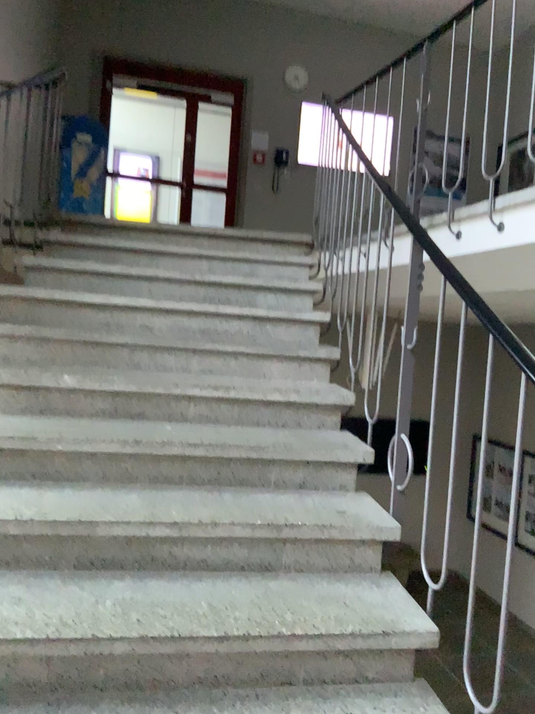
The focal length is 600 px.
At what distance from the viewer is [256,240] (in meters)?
3.84

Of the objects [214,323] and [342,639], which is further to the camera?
[214,323]

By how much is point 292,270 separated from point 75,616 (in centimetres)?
244

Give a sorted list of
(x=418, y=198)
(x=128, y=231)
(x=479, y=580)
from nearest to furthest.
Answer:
(x=479, y=580) < (x=418, y=198) < (x=128, y=231)

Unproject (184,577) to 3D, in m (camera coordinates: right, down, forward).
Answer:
(-0.24, 0.65, 1.71)

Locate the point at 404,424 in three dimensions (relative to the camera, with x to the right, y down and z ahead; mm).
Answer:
(437, 237, 1893)

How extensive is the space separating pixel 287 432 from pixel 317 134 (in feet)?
8.05

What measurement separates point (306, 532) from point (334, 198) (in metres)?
2.33

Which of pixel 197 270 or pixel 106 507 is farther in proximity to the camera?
pixel 197 270

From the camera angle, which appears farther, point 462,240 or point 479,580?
point 462,240

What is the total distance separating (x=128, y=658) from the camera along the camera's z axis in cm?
142

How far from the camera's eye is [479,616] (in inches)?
58.5

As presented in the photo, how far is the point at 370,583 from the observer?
68.8 inches

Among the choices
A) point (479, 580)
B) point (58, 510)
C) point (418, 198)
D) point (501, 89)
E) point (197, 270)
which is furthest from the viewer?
point (197, 270)

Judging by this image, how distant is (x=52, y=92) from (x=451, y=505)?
325 centimetres

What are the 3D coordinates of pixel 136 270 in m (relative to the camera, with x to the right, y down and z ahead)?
(-0.70, -0.43, 3.23)

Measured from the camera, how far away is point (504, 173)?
245cm

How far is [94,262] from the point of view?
319 centimetres

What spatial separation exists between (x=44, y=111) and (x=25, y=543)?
2.63 metres

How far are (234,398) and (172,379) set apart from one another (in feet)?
0.89

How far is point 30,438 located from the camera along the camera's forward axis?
77.0 inches

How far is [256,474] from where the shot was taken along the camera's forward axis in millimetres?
2059

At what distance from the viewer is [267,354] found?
2.66m
